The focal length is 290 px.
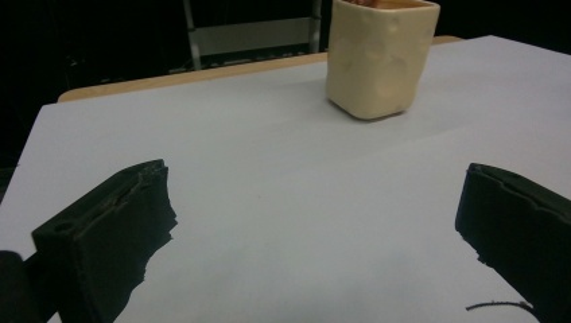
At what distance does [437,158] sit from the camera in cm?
26.7

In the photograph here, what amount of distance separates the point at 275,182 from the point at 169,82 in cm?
30.4

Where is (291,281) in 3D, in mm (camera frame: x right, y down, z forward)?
(3, 70, 170)

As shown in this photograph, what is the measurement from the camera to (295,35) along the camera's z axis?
1.813 m

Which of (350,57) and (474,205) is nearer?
(474,205)

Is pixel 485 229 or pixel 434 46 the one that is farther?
pixel 434 46

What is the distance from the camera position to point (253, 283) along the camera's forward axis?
169 millimetres

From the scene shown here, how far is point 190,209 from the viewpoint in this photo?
214 millimetres

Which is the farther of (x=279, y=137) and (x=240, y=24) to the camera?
(x=240, y=24)

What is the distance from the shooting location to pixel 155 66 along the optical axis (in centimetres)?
156.9

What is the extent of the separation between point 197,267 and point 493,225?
15.5 centimetres

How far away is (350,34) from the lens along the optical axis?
0.280 metres

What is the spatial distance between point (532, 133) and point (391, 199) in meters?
0.203

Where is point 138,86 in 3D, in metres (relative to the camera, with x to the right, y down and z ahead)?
(-0.221, -0.113, 0.435)

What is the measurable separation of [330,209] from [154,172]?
156 mm

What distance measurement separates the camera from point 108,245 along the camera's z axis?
0.062m

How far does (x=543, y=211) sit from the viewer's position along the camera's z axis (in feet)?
0.214

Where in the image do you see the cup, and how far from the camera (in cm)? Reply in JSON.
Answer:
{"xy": [379, 57], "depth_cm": 27.1}
